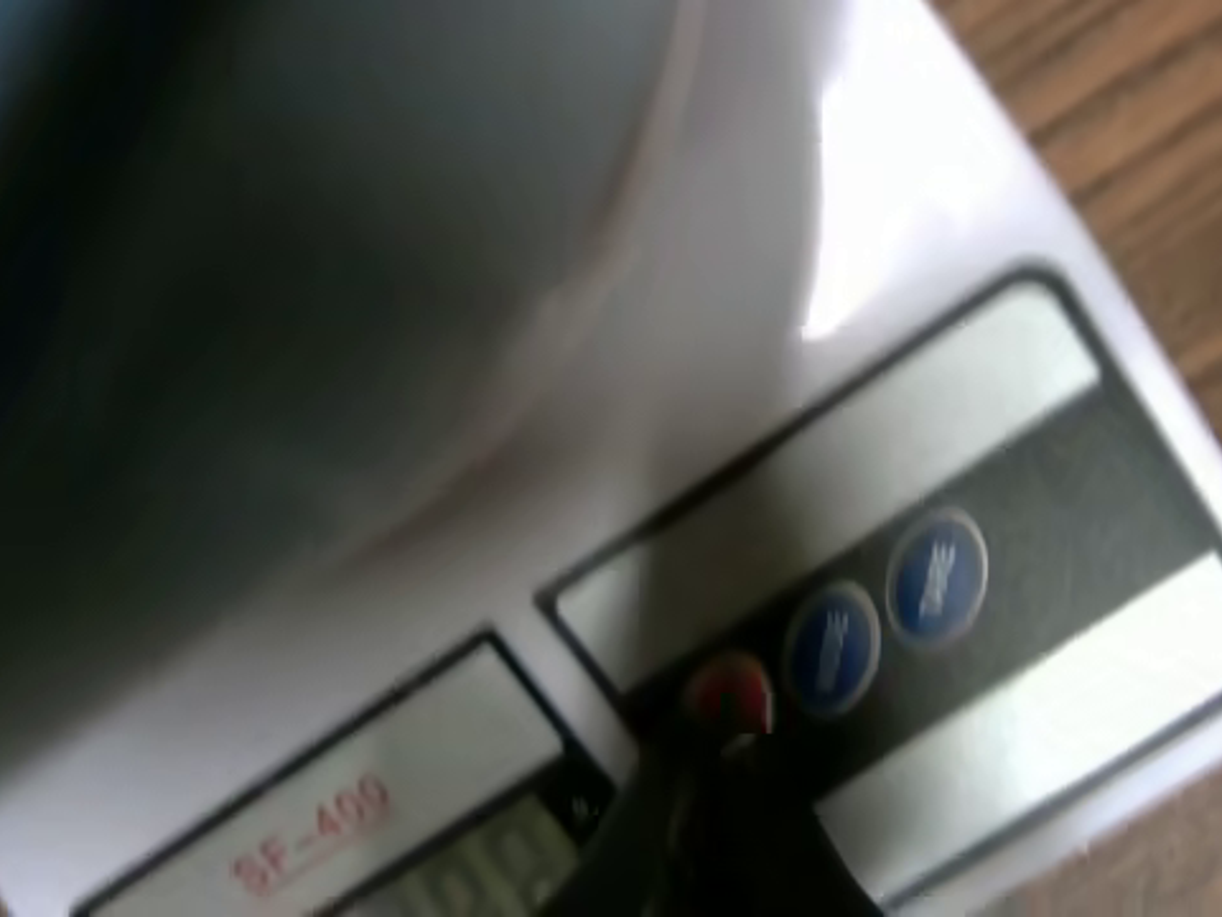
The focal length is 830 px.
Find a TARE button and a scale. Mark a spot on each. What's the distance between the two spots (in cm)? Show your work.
TARE button: at (938, 564), depth ≈ 9.3 cm
Scale: at (859, 469), depth ≈ 9.2 cm
Gap across the image ≈ 1.4 cm
Depth gap = 9.3 - 9.2 = 0.1 cm
Distance = √(gap across the image² + depth gap²) = √(1.4² + 0.1²) = 1.4 cm
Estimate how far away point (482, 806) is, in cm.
9.8
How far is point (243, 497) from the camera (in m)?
0.100
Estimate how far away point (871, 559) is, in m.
0.093
